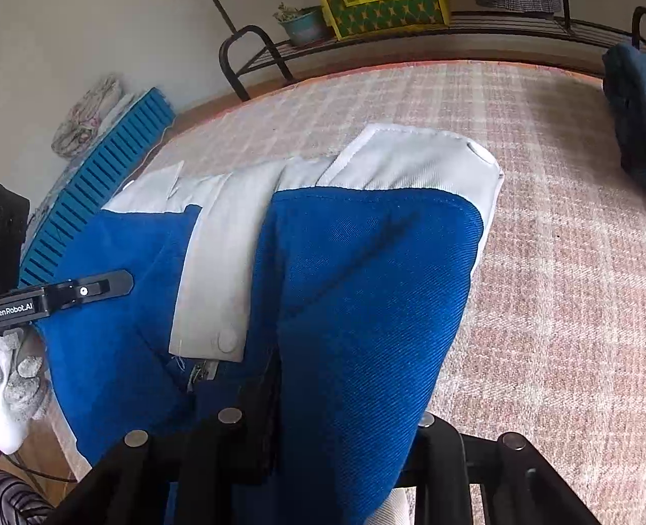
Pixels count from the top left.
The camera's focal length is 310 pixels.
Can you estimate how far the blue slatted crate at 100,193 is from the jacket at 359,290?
Estimated: 202.3 centimetres.
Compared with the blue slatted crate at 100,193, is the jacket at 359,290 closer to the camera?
yes
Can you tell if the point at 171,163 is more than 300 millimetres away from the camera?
yes
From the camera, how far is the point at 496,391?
13.7 centimetres or so.
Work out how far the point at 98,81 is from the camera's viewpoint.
Depth: 153.7 centimetres.
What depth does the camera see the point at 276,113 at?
Roughly 42.1 centimetres from the viewpoint.
